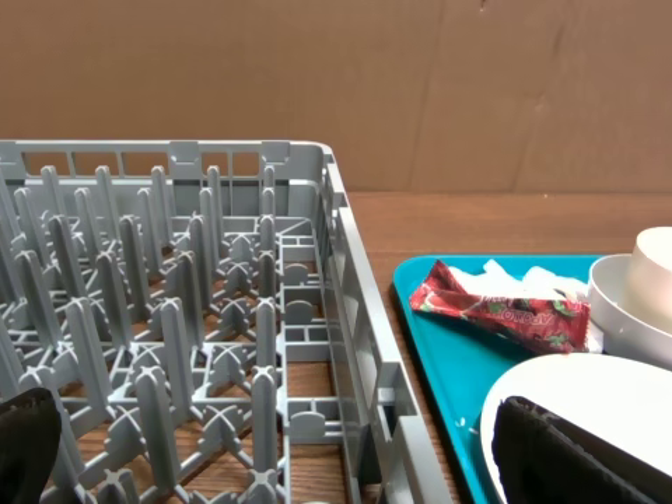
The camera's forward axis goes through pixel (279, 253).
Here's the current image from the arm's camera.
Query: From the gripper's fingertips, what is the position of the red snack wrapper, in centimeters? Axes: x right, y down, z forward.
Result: (19.1, 1.5, 22.8)
